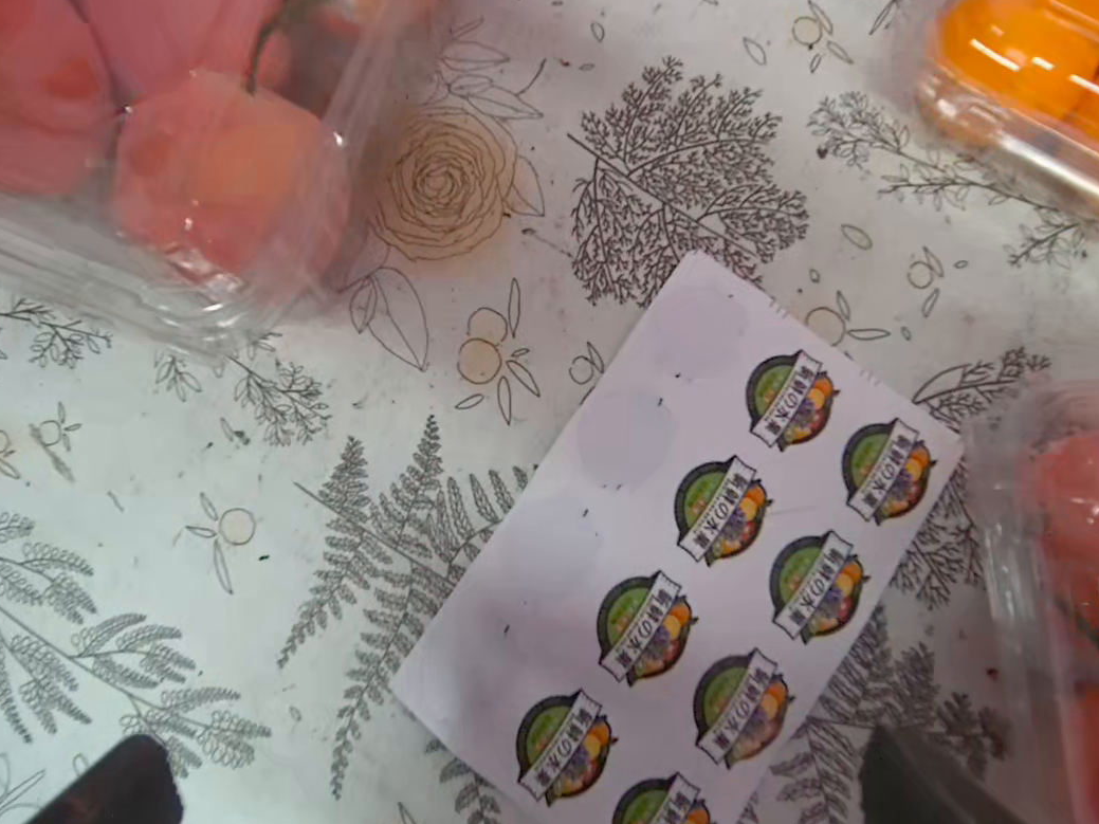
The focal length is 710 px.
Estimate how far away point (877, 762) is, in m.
0.10
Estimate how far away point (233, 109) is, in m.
0.14
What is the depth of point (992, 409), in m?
0.16
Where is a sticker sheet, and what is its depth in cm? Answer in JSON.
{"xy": [644, 632], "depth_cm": 15.6}
